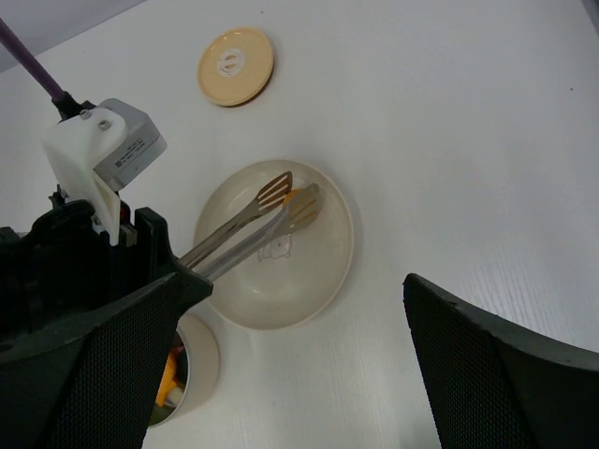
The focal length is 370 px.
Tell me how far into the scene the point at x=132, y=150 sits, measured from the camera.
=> 7.6 inches or so.
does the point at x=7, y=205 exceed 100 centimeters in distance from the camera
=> no
